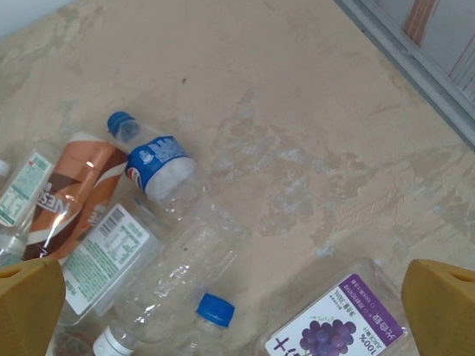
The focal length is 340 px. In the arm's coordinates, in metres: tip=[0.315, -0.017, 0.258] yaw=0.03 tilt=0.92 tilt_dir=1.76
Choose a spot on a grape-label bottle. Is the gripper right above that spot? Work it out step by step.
Grape-label bottle: at (336, 327)
Where the gripper would land: (287, 300)
Gap right in the image ≈ 0.038 m
Gap up in the image ≈ -0.020 m
Image right, in the arm's axes = (cos(yaw), sin(yaw)) = (cos(0.03), sin(0.03)) = (1.000, 0.030)
Image up, in the arm's axes = (-sin(yaw), cos(yaw)) = (-0.030, 1.000)
Move = gap right × image right + gap up × image up = 0.038 × (1.000, 0.030) + (-0.020) × (-0.030, 1.000) = (0.039, -0.019) m
New position = tip + move = (0.315, -0.017) + (0.039, -0.019) = (0.354, -0.036) m
Length of the move = √(0.039² + (-0.019)²) = 0.043 m
Lined up (within 0.02 m)? 0.043 ≥ 0.02, so no
